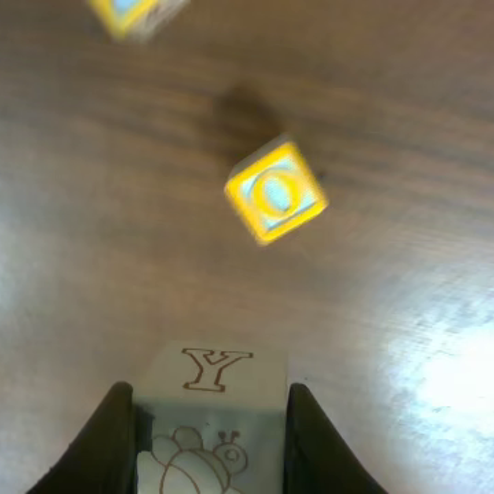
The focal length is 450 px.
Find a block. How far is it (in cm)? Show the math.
Position in the image: (210, 391)
Opposite edges: (140, 417), (284, 417)
Apparent size = 284 − 140 = 144 px
True size ≈ 2.6 cm
Distance = focal length × true size / apparent size = 450 × 2.6 / 144 = 8.1 cm
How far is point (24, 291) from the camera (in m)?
0.25
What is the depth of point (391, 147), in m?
0.20
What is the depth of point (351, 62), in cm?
18.9
